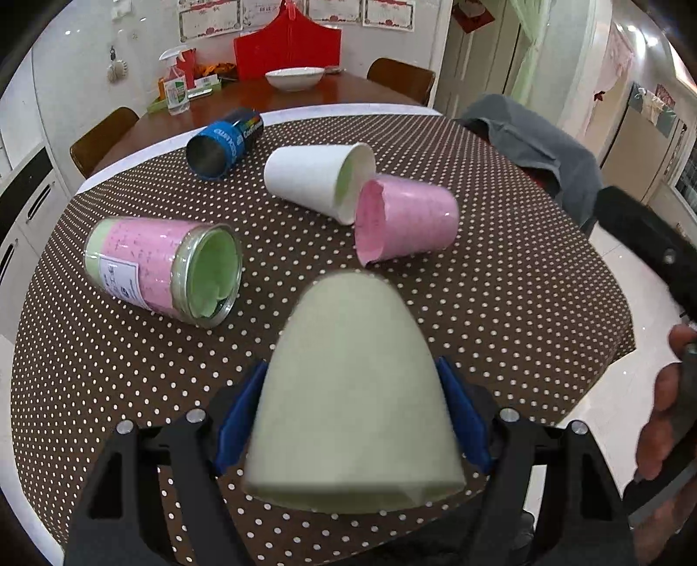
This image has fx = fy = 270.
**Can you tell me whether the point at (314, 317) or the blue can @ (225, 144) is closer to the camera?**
the point at (314, 317)

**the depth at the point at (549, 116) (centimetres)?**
121.8 centimetres

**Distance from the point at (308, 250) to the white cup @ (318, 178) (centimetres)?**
6.0 centimetres

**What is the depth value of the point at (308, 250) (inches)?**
8.5 inches

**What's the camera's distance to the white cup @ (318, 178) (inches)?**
8.0 inches

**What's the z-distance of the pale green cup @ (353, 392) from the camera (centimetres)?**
7.7 centimetres

